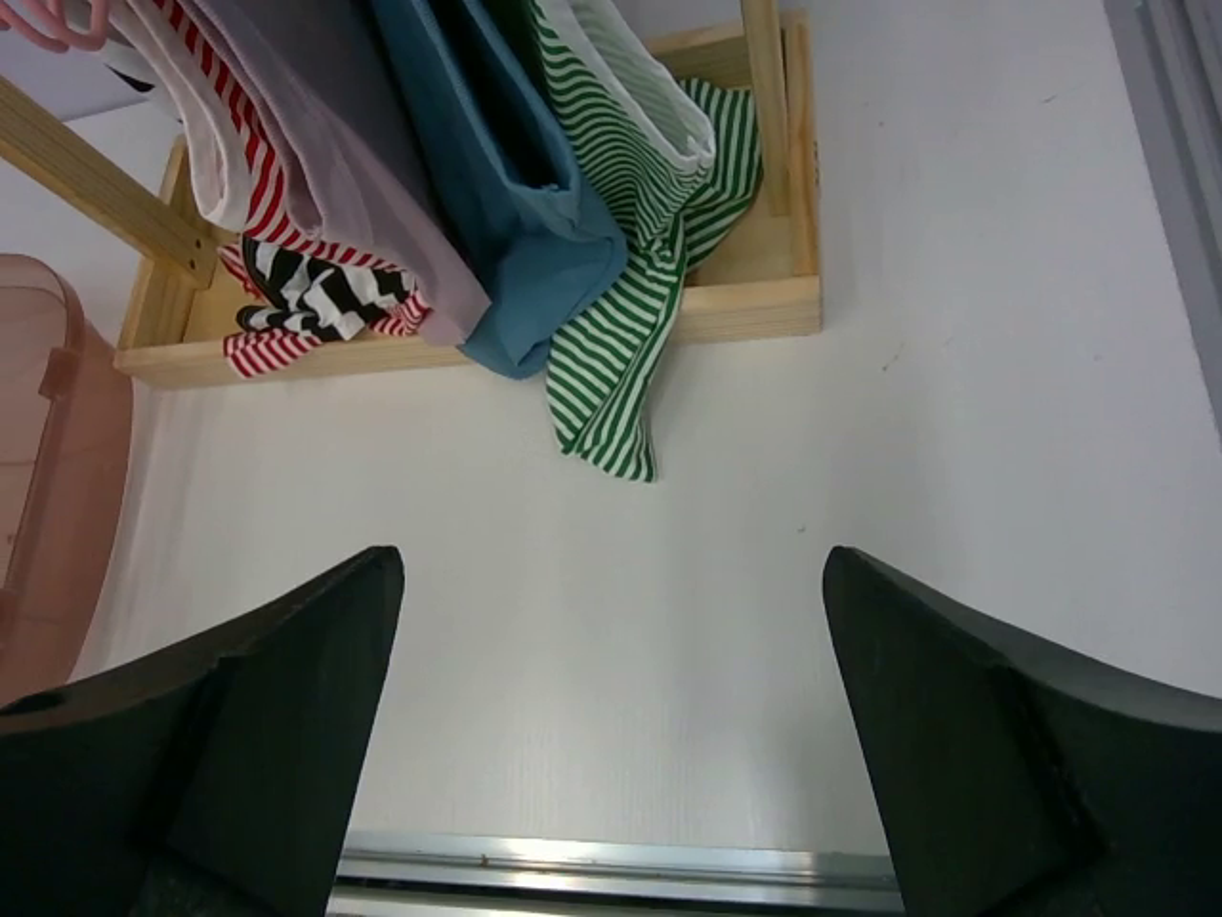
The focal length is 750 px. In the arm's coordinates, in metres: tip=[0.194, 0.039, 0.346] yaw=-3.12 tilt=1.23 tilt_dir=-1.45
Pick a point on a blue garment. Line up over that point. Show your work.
Blue garment: pixel (548, 201)
Spot straight below the gripper: (767, 676)
Offset right in the picture ≈ -0.067 m
Offset up in the picture ≈ 0.201 m
Picture right, in the arm's axes = (cos(yaw), sin(yaw)) = (cos(-3.12), sin(-3.12)) = (-1.000, -0.022)
Picture up, in the arm's axes = (-sin(yaw), cos(yaw)) = (0.022, -1.000)
Move = offset right × picture right + offset up × picture up = -0.067 × (-1.000, -0.022) + 0.201 × (0.022, -1.000) = (0.071, -0.200) m
New position = tip + move = (0.194, 0.039) + (0.071, -0.200) = (0.265, -0.161) m
Length of the move = √(0.071² + (-0.200)²) = 0.212 m
Lined up before moving (within 0.02 m)? 0.212 ≥ 0.02, so no
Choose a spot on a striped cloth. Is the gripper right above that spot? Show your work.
Striped cloth: pixel (676, 201)
Spot straight below the gripper: (767, 676)
Offset right in the picture ≈ -0.014 m
Offset up in the picture ≈ 0.224 m
Picture right, in the arm's axes = (cos(yaw), sin(yaw)) = (cos(-3.12), sin(-3.12)) = (-1.000, -0.022)
Picture up, in the arm's axes = (-sin(yaw), cos(yaw)) = (0.022, -1.000)
Move = offset right × picture right + offset up × picture up = -0.014 × (-1.000, -0.022) + 0.224 × (0.022, -1.000) = (0.019, -0.224) m
New position = tip + move = (0.194, 0.039) + (0.019, -0.224) = (0.213, -0.185) m
Length of the move = √(0.019² + (-0.224)²) = 0.225 m
Lined up (within 0.02 m)? 0.225 ≥ 0.02, so no
